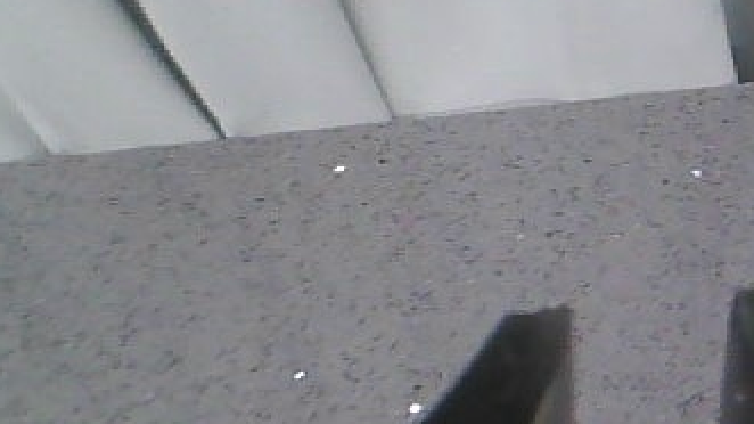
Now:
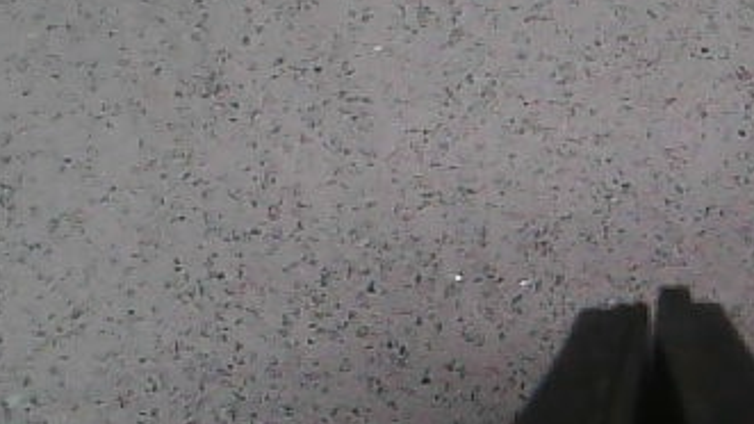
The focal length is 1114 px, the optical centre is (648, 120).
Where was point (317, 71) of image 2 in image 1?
out of view
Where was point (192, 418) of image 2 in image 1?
out of view
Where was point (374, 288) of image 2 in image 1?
out of view
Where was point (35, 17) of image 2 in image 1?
out of view
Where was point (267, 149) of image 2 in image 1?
out of view
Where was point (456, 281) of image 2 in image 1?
out of view
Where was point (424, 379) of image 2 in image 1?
out of view
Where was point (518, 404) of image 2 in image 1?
out of view
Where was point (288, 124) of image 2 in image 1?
out of view
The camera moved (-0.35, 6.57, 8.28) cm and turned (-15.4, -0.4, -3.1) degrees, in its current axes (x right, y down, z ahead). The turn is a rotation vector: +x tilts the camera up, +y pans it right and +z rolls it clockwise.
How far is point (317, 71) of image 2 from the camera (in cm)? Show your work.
Match in image 1: out of view, so can't triangulate
Depth ≈ 41.5 cm
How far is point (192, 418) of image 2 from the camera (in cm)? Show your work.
Match in image 1: out of view, so can't triangulate
Depth ≈ 36.5 cm
